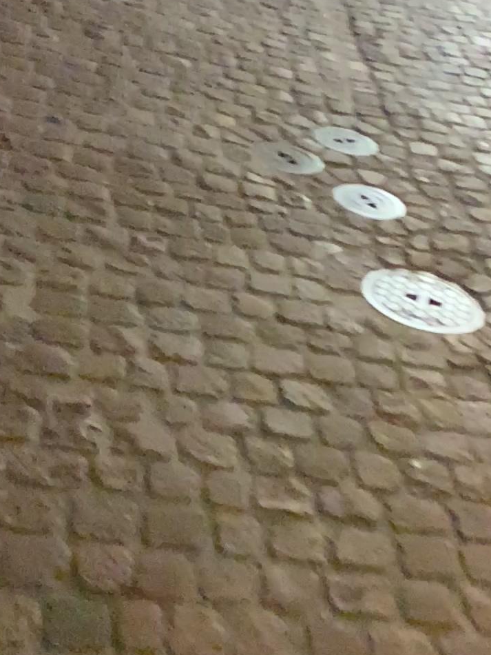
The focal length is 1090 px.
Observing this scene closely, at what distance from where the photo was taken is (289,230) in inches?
109

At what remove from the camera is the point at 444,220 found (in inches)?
119

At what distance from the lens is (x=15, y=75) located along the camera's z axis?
3182mm

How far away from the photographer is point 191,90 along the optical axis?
3.41m

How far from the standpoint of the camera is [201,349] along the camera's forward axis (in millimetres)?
2218

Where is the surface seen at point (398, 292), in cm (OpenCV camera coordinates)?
(37, -8, 261)

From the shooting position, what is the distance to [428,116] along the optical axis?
371 centimetres

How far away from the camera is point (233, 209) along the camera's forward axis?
9.16 ft

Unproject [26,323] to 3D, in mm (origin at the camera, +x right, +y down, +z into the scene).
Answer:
(-429, -7, 2159)

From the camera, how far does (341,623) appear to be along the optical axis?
1.66m

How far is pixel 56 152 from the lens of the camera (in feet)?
9.24

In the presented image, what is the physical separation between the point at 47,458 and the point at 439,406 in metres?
0.82

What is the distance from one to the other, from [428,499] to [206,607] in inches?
20.1

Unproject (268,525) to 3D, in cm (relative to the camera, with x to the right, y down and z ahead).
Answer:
(4, 33, 181)
